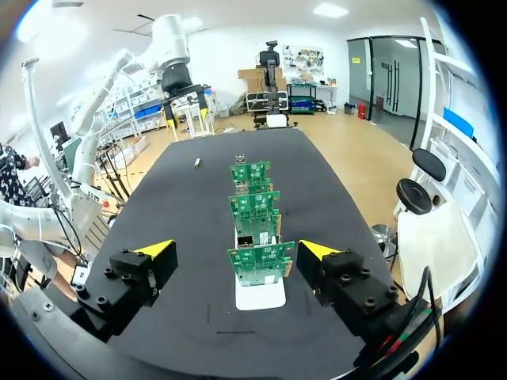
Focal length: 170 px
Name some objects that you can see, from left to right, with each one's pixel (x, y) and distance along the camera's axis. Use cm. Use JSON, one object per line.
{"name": "white storage shelf", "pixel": [126, 100], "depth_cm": 344.0}
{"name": "green circuit board", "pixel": [247, 178], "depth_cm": 28.2}
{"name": "cardboard box", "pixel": [247, 74], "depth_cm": 287.2}
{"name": "cardboard box", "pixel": [254, 85], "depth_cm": 298.5}
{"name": "green circuit board", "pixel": [257, 222], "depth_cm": 23.9}
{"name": "green circuit board", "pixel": [266, 264], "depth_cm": 17.1}
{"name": "cardboard box", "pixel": [307, 77], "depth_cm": 324.0}
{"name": "metal trash bin", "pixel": [348, 108], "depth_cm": 330.4}
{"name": "red fire extinguisher", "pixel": [362, 107], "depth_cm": 300.9}

